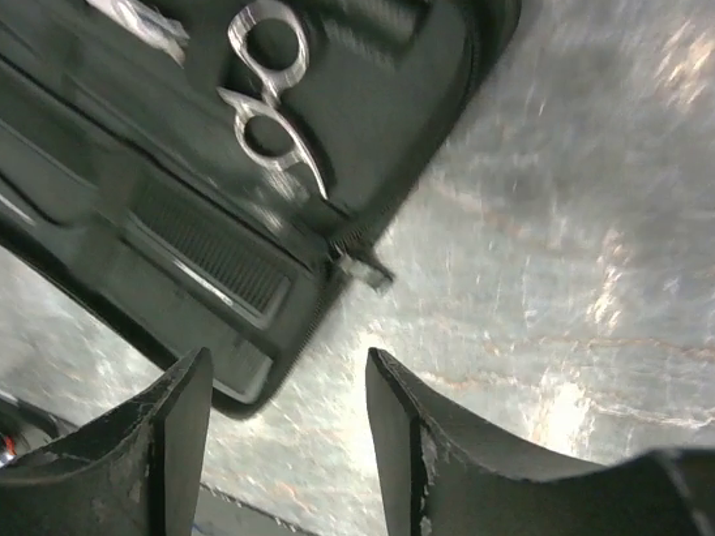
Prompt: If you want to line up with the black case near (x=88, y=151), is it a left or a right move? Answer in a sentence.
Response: Aligning the TCP with the black case near (x=88, y=151) requires a shift to the left.

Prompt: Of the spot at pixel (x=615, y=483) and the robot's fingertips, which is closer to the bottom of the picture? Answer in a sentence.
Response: The spot at pixel (x=615, y=483) is nearer the bottom of the picture than the robot's fingertips.

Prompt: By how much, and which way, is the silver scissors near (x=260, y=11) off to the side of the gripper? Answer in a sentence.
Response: The arm's lateral step to align the jaws with the silver scissors near (x=260, y=11) is 9 mm to the left.

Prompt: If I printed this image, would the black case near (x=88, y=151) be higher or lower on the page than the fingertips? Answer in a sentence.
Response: In the image, the black case near (x=88, y=151) appears higher than the fingertips.

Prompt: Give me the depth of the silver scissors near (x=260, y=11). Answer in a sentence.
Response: The silver scissors near (x=260, y=11) lies at roughly 164 mm from the camera.

